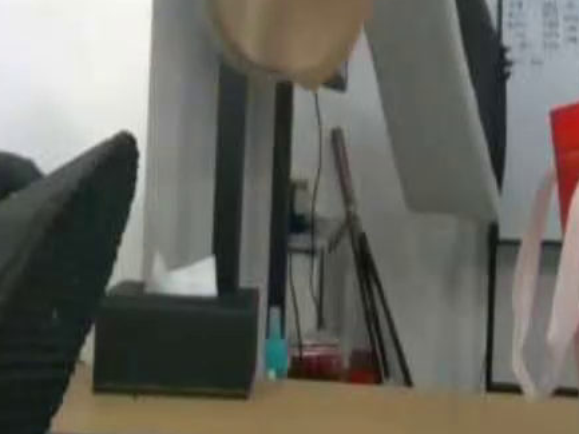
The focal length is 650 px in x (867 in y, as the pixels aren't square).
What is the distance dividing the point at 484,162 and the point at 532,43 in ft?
3.217

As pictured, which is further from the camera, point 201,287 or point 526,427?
point 201,287

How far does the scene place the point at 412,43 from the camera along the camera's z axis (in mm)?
1846

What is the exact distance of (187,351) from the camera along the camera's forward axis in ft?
2.824

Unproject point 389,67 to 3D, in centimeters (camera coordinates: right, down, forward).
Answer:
(32.4, -35.4, 201.6)

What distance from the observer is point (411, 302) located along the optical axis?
11.273 feet

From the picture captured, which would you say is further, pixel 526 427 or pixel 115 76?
pixel 115 76

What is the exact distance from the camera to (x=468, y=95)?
1.705 m

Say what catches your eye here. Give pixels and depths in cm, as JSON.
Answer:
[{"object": "black tissue box", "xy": [174, 339], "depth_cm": 86.0}]

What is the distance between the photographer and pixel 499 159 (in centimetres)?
192.2

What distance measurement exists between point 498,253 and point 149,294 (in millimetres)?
2083

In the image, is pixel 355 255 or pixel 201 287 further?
pixel 355 255

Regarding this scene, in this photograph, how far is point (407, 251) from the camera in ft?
11.238

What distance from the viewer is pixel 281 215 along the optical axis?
5.201 feet

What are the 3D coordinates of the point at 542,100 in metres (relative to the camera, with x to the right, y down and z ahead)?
(1.041, -0.354, 2.548)

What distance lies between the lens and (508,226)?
262.5 cm

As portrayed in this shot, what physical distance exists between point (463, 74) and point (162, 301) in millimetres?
1102

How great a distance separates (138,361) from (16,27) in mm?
422
